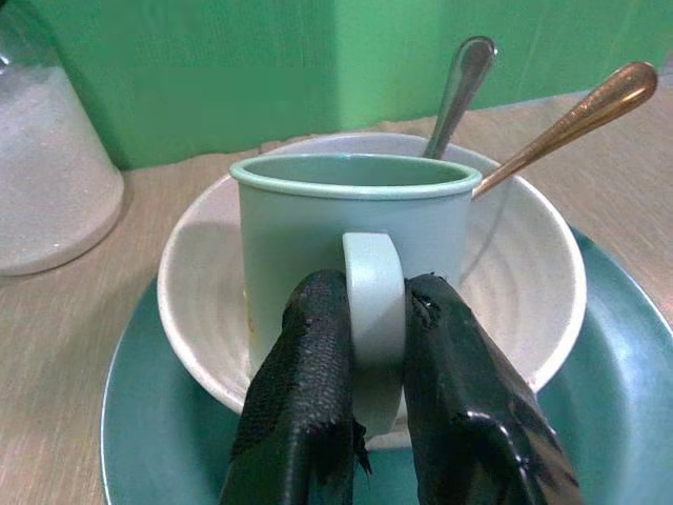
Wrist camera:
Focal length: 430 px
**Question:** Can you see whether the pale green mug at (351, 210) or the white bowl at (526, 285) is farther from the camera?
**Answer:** the white bowl

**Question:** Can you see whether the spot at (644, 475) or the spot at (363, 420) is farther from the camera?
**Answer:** the spot at (644, 475)

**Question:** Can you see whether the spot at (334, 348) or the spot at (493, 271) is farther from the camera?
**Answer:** the spot at (493, 271)

